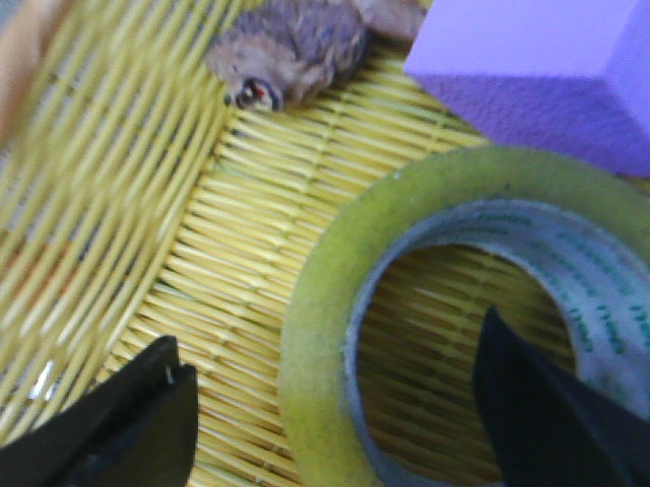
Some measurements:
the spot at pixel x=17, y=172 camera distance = 139 mm
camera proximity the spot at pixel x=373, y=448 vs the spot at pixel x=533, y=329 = The spot at pixel x=373, y=448
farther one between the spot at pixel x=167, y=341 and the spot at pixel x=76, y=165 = The spot at pixel x=76, y=165
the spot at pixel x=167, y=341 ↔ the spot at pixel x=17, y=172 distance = 71 mm
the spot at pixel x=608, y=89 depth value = 110 mm
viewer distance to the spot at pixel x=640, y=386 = 124 mm
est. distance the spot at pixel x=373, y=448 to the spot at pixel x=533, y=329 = 79 mm
